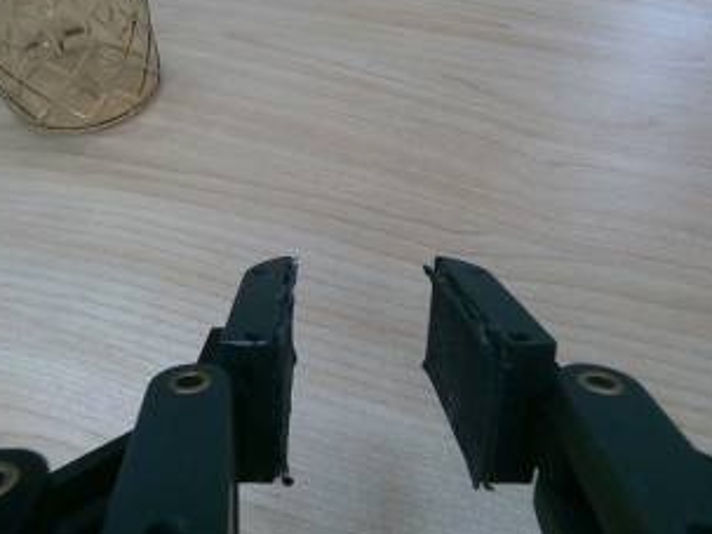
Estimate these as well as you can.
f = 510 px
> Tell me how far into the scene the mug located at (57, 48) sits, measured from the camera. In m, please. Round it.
0.19 meters.
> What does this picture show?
It shows an open black gripper over a light wood-grain surface, with a patterned amber glass partly in view at the top left.
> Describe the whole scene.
A black two-fingered gripper reaches in from the bottom of the view, its jaws open with nothing between them. Below it is a pale wood-grain surface. A see-through amber glass with a crisscross pattern stands at the top left, partly cut off by the edge of the picture.
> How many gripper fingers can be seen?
Two fingers
